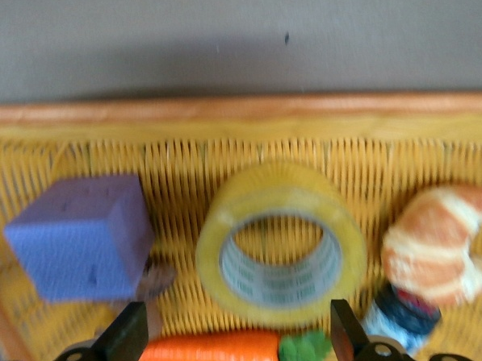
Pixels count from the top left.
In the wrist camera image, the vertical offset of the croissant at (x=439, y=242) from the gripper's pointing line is 2.2 cm up.
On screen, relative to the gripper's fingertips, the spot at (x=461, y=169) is higher.
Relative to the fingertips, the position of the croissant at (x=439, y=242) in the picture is higher.
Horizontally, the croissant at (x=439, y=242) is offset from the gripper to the right.
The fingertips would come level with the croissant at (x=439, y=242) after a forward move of 4.1 cm.
